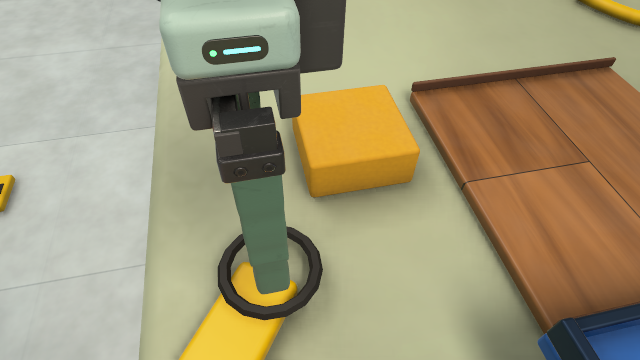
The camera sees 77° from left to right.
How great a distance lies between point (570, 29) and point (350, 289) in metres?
0.526

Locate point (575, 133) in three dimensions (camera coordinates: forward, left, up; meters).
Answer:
(0.412, -0.262, 0.048)

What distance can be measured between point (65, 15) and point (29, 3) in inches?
10.71

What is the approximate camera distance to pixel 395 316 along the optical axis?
29.9 centimetres

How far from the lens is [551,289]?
0.299 metres

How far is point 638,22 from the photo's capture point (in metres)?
0.579

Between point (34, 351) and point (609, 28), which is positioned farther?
point (34, 351)

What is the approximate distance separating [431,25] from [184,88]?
1.763 feet

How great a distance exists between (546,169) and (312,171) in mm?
223

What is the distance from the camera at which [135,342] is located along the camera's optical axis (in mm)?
1004

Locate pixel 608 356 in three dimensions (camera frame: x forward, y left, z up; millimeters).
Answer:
(218, -157, -96)

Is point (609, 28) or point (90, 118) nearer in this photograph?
point (609, 28)

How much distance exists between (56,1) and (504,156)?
2566 mm

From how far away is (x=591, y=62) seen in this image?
0.478m

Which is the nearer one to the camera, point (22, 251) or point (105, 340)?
point (105, 340)

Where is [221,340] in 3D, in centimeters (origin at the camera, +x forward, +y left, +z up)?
(26.9, 6.6, -10.7)

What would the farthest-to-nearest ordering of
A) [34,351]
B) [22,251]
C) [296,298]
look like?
1. [22,251]
2. [34,351]
3. [296,298]

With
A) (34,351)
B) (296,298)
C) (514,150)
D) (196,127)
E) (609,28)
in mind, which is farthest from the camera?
(34,351)

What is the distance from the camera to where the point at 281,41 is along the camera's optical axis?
11.8 centimetres

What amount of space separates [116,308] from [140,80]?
1031 mm

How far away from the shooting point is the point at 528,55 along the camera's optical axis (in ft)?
1.748

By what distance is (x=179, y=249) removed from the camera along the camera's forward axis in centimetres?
33.4

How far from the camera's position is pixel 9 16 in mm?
2051
